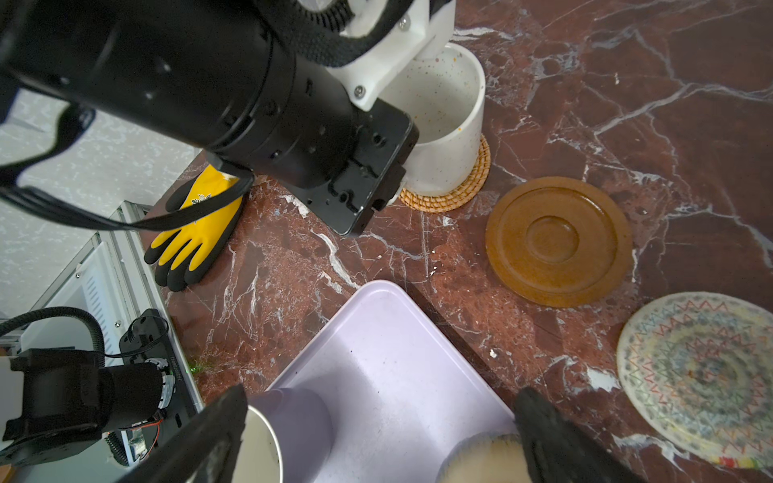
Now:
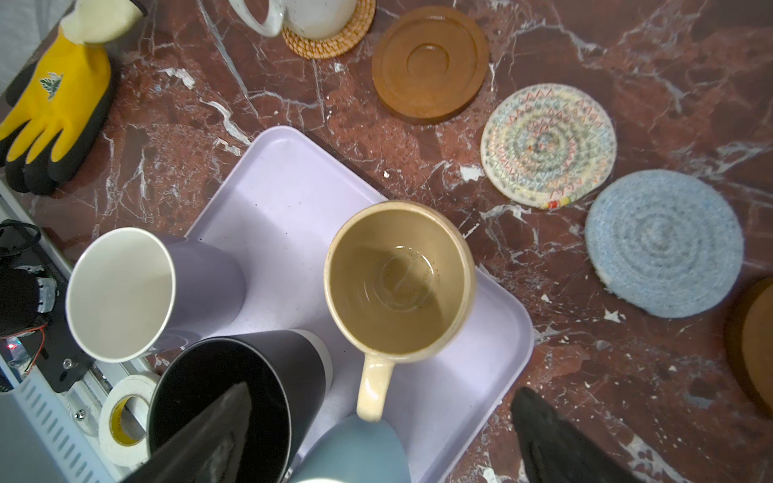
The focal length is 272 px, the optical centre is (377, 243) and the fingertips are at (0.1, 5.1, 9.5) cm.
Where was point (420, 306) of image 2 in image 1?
out of view
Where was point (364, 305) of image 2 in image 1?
out of view
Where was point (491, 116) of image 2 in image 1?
[633, 318]
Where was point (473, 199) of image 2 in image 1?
[604, 415]
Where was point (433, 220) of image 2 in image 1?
out of view
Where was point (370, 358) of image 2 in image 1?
out of view
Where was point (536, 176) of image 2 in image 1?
[700, 416]
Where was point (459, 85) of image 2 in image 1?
[591, 273]
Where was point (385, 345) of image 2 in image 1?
out of view
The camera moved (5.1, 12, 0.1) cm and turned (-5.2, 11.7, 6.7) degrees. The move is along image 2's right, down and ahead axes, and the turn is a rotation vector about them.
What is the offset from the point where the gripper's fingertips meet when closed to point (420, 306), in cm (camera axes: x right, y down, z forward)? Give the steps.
Same point in image 1: out of view, so can't triangulate
Depth by eye ≈ 22.2 cm
Right of the camera ≈ 3.5 cm
Down from the camera ≈ 4.8 cm
Offset = (right, down, depth) - fingertips = (3.5, 4.8, 22.2) - (0.1, 5.1, 9.5) = (3.4, -0.3, 12.7) cm
Would the fingertips close on that exact spot? no
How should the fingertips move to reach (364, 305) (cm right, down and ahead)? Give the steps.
Same point in image 1: out of view, so can't triangulate
Depth by eye ≈ 19.4 cm
Right of the camera ≈ -0.9 cm
Down from the camera ≈ 4.1 cm
Offset = (right, down, depth) - fingertips = (-0.9, 4.1, 19.4) - (0.1, 5.1, 9.5) = (-1.0, -1.0, 9.9) cm
Would the fingertips close on that exact spot? no
